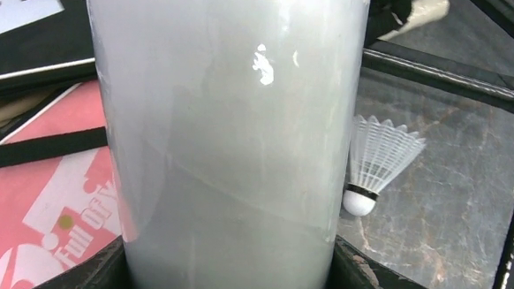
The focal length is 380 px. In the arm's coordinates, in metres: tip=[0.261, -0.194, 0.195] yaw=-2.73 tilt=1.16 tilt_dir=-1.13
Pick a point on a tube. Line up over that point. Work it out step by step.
Tube: at (228, 51)
Where the gripper would land: (230, 237)
Gap right in the image ≈ 0.006 m
Gap up in the image ≈ 0.020 m
Image right, in the arm's axes = (cos(yaw), sin(yaw)) = (cos(-2.73), sin(-2.73)) = (-0.916, -0.400)
Image up, in the arm's axes = (-sin(yaw), cos(yaw)) = (0.400, -0.916)
Move = gap right * image right + gap up * image up = 0.006 * (-0.916, -0.400) + 0.020 * (0.400, -0.916) = (0.003, -0.021) m
Goal = tip + move = (0.261, -0.194) + (0.003, -0.021) = (0.264, -0.215) m
Length of the move = sqrt(0.003^2 + (-0.021)^2) = 0.021 m
Lined up before moving (within 0.02 m)? 0.021 >= 0.02, so no
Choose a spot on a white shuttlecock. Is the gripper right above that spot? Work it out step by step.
White shuttlecock: at (387, 148)
Where the gripper would land: (230, 237)
Gap right in the image ≈ 0.116 m
Gap up in the image ≈ 0.091 m
Image right, in the arm's axes = (cos(yaw), sin(yaw)) = (cos(-2.73), sin(-2.73)) = (-0.916, -0.400)
Image up, in the arm's axes = (-sin(yaw), cos(yaw)) = (0.400, -0.916)
Move = gap right * image right + gap up * image up = 0.116 * (-0.916, -0.400) + 0.091 * (0.400, -0.916) = (-0.070, -0.130) m
Goal = tip + move = (0.261, -0.194) + (-0.070, -0.130) = (0.191, -0.324) m
Length of the move = sqrt((-0.070)^2 + (-0.130)^2) = 0.148 m
Lined up (within 0.02 m)? 0.148 >= 0.02, so no
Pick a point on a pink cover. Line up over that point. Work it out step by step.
Pink cover: at (22, 219)
Where the gripper would land: (230, 237)
Gap right in the image ≈ -0.174 m
Gap up in the image ≈ 0.037 m
Image right, in the arm's axes = (cos(yaw), sin(yaw)) = (cos(-2.73), sin(-2.73)) = (-0.916, -0.400)
Image up, in the arm's axes = (-sin(yaw), cos(yaw)) = (0.400, -0.916)
Move = gap right * image right + gap up * image up = -0.174 * (-0.916, -0.400) + 0.037 * (0.400, -0.916) = (0.174, 0.036) m
Goal = tip + move = (0.261, -0.194) + (0.174, 0.036) = (0.435, -0.158) m
Length of the move = sqrt(0.174^2 + 0.036^2) = 0.178 m
Lined up before moving (within 0.02 m)? 0.178 >= 0.02, so no
